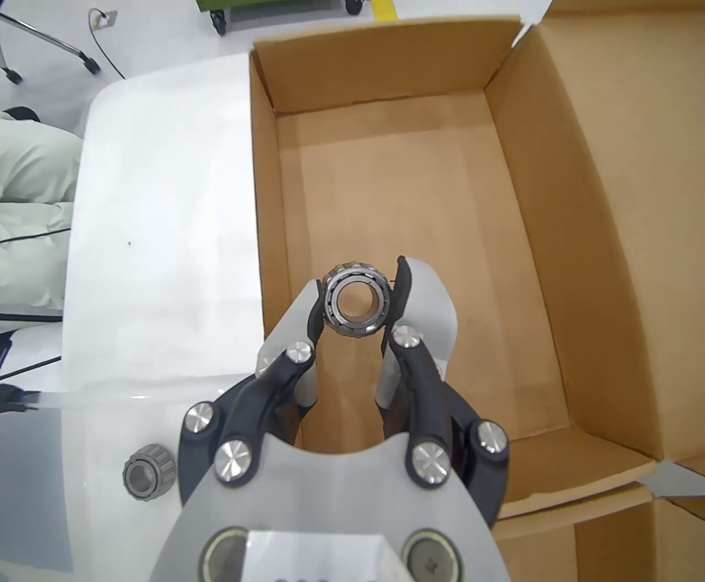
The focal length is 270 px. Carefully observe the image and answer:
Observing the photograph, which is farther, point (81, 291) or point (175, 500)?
point (81, 291)

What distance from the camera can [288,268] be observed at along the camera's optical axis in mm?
217

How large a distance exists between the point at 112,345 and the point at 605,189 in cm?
37.8

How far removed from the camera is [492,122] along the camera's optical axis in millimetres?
227

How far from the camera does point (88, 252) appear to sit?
23.5 cm

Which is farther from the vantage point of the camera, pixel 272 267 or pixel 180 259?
pixel 180 259

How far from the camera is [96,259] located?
0.23 meters

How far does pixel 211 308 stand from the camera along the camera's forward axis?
21.9 centimetres

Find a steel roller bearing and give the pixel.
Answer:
(357, 302)

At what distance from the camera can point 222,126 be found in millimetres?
250

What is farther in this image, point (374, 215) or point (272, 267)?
point (374, 215)

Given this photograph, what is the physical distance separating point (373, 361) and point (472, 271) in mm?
105

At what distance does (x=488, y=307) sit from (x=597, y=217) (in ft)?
0.29

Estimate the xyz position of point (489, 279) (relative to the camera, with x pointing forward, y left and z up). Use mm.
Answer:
(204, -115, 0)

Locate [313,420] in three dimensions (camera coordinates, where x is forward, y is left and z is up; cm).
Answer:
(19.5, 2.3, -10.5)

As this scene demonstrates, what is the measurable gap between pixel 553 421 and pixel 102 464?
1.169 ft

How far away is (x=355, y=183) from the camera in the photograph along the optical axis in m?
0.23

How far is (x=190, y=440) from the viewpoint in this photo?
0.220 feet
